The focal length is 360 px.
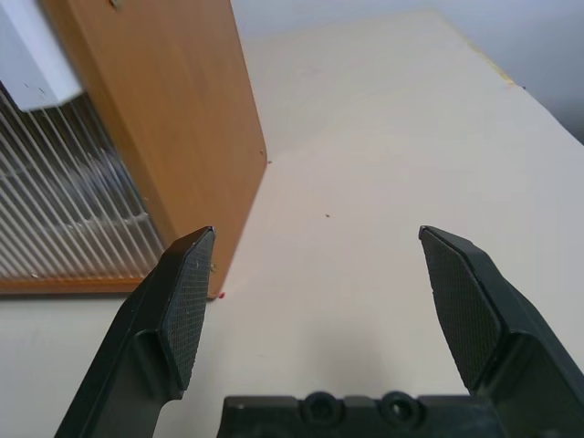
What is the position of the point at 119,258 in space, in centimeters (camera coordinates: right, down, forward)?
(-9.2, 2.2, 19.8)

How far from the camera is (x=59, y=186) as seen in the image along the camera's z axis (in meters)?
0.168

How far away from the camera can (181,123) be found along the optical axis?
0.584 feet

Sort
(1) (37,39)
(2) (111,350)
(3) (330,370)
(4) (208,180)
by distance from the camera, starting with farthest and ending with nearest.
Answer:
(4) (208,180) > (3) (330,370) > (1) (37,39) > (2) (111,350)

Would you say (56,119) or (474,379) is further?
(56,119)

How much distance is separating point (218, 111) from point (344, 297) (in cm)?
13.4

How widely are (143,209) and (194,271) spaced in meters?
0.093

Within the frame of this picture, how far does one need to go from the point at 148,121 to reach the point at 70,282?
12.4 cm

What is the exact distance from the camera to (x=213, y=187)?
21.0cm

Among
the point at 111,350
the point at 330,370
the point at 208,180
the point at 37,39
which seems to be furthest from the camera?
the point at 208,180

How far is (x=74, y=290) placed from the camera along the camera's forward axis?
215 mm

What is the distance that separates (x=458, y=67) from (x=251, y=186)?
289 millimetres

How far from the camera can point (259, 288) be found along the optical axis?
0.207m

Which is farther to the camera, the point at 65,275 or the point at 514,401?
the point at 65,275

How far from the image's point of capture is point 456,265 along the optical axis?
0.086 meters

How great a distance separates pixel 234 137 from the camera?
0.810 feet

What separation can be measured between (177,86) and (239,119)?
8.4 centimetres

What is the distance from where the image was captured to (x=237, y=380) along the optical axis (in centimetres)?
16.5

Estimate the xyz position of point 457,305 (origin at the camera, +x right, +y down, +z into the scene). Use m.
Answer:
(0.040, 0.021, 0.085)

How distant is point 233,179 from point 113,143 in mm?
100

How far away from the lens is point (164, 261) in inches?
3.28

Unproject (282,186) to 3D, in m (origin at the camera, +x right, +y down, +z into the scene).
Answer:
(-0.004, -0.025, 0.281)

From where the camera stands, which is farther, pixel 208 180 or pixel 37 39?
pixel 208 180
